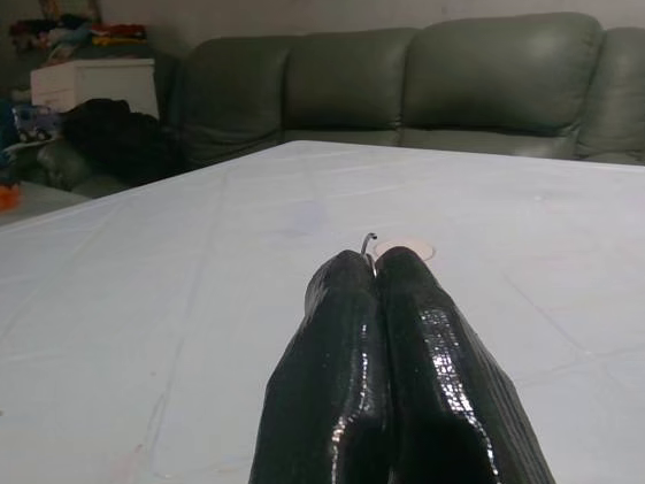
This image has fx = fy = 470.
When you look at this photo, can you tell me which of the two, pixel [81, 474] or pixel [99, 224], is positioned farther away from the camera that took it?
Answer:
Pixel [99, 224].
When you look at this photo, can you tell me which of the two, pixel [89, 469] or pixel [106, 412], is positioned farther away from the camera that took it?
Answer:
Pixel [106, 412].
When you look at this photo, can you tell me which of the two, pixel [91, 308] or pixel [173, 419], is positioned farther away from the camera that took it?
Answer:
Pixel [91, 308].
